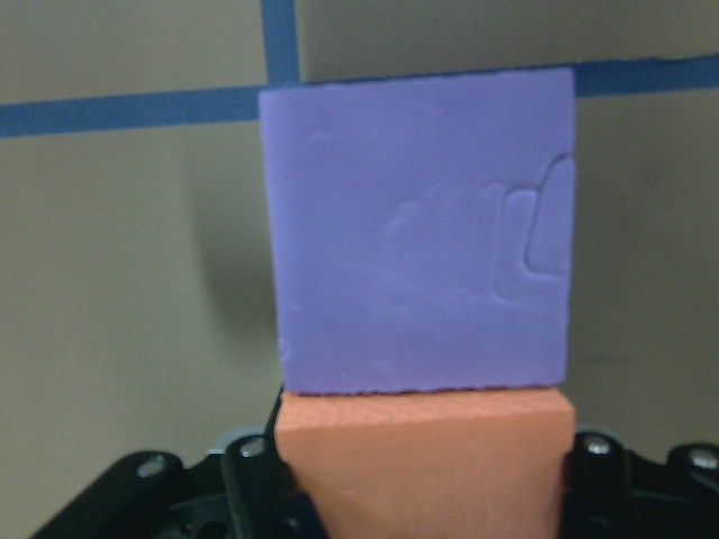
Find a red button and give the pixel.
Not found.
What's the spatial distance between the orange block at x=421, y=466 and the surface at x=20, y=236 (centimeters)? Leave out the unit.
15.1
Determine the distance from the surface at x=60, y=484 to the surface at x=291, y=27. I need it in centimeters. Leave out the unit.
17.6
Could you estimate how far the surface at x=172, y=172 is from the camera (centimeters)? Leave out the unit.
17.0
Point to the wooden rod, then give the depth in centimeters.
No wooden rod in view.
